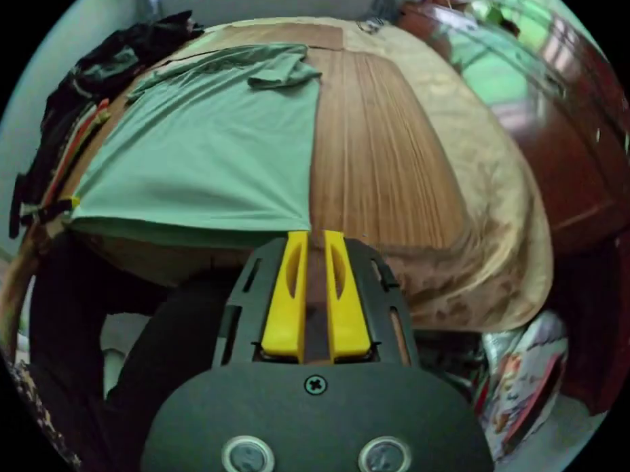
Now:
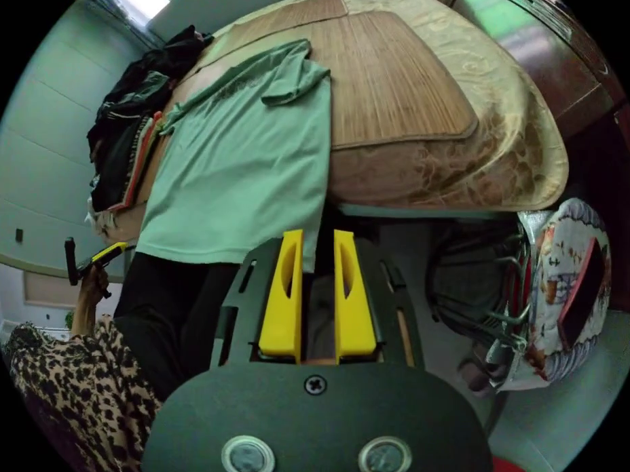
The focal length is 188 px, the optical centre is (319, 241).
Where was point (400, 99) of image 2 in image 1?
[380, 180]
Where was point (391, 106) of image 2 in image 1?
[366, 187]
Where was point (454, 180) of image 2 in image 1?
[425, 297]
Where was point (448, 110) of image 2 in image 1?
[438, 209]
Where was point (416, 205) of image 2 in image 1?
hidden
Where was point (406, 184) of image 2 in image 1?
hidden
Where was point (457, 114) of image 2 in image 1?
[448, 217]
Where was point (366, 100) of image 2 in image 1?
[335, 169]
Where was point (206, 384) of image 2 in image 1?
on the gripper
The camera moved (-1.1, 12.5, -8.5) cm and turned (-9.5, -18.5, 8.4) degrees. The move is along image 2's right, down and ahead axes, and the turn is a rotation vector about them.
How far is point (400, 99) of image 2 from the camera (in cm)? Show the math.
Same point in image 1: (380, 180)
Lens distortion: too large to triangulate
Depth ≈ 27.3 cm
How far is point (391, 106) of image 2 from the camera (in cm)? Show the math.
Same point in image 1: (366, 187)
Lens distortion: too large to triangulate
Depth ≈ 27.5 cm
